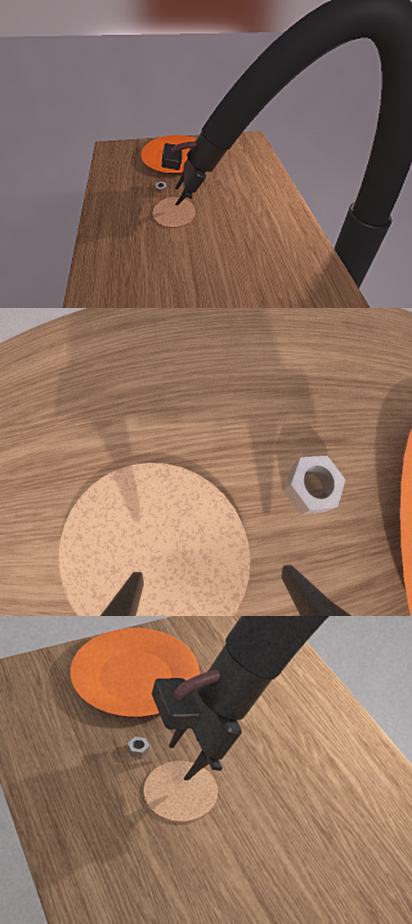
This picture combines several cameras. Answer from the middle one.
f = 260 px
the coaster at (162, 544) or the point at (394, 374) farther away: the point at (394, 374)
the nut at (326, 479) z distance from camera: 12.0 centimetres
3D dist the coaster at (162, 544) to the point at (370, 359): 19.4 centimetres
the point at (221, 397) range from camera: 14.4 centimetres
d_depth(the point at (370, 359), the point at (28, 445)): 2.2 centimetres
camera range to the point at (70, 317): 18.0 centimetres
the point at (95, 367) distance from lens: 15.5 centimetres
